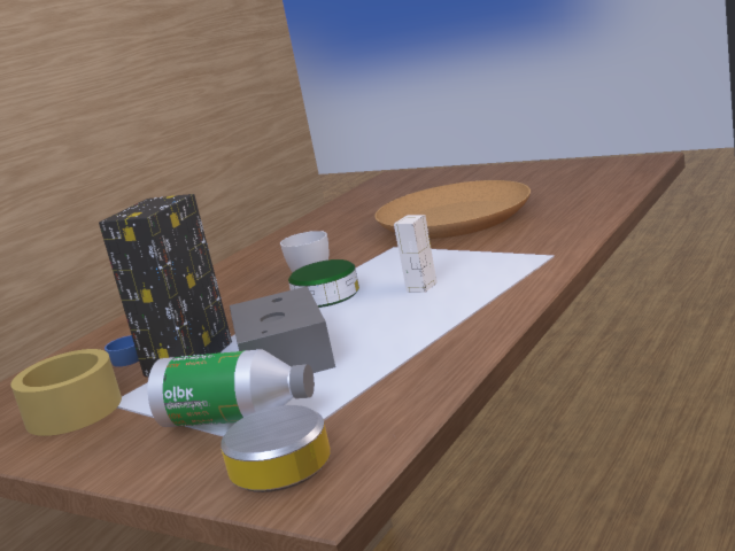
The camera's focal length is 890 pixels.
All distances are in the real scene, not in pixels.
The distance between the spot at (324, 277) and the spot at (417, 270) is 11.3cm.
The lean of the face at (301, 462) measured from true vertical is 0°.
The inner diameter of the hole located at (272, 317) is 2.6cm.
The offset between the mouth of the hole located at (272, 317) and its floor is 0.4cm.
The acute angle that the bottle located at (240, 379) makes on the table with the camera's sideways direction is 12°.
